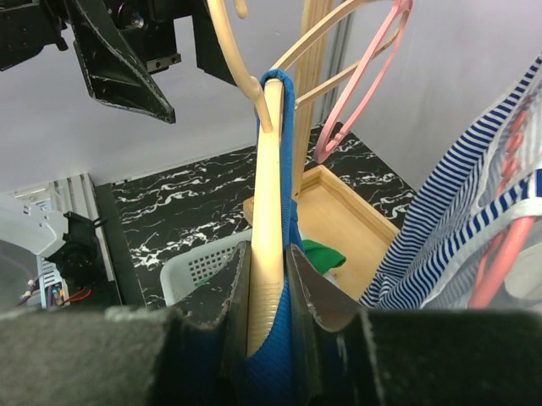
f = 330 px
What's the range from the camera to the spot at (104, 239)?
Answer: 706 mm.
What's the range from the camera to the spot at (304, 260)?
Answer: 119 mm.
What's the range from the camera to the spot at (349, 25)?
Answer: 872 mm.
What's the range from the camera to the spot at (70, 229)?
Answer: 551 mm.
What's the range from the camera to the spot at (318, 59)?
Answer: 555 mm.
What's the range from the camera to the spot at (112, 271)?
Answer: 657 mm.
